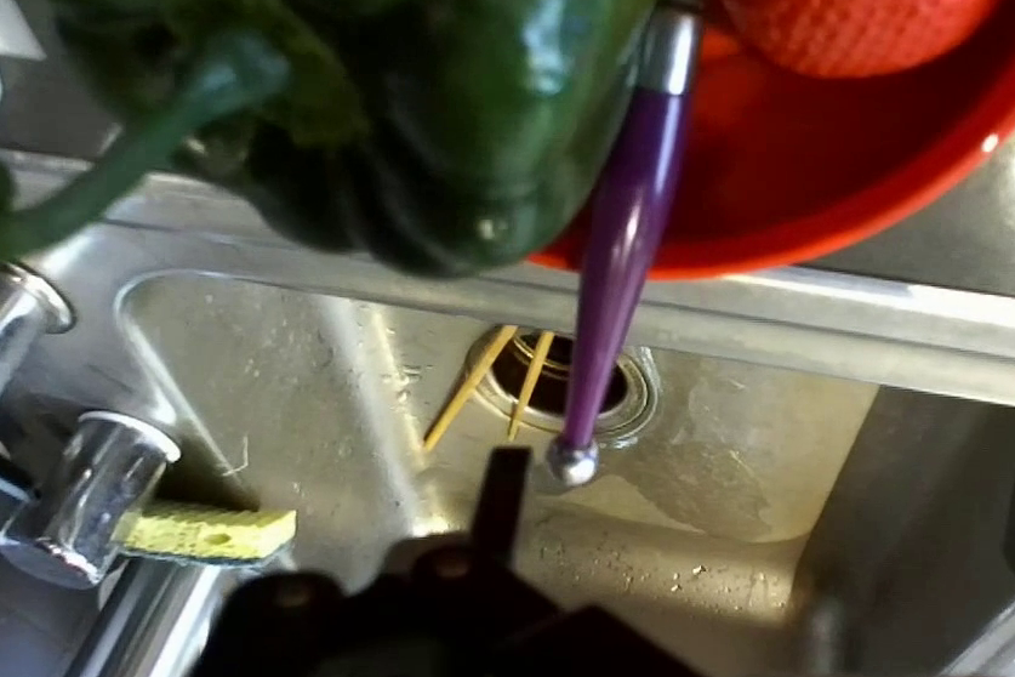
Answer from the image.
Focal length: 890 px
Put a dot at the midpoint of the purple handle and the pepper at pixel x=387, y=92: is the pepper at pixel x=387, y=92 to the dot's right or left?
left
If I want to set a napkin beside the purple handle on the side away from the pepper at pixel x=387, y=92, which side of the purple handle is that in the image, left or right?
right
